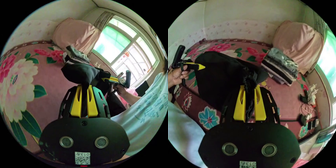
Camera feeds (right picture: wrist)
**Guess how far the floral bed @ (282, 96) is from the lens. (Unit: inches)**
About 16.0 in

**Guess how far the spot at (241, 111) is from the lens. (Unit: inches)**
About 2.6 in

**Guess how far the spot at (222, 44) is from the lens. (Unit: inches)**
About 36.5 in

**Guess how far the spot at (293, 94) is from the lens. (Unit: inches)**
About 17.0 in

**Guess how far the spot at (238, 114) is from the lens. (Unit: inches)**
About 2.4 in

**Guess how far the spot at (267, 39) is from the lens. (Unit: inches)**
About 45.4 in

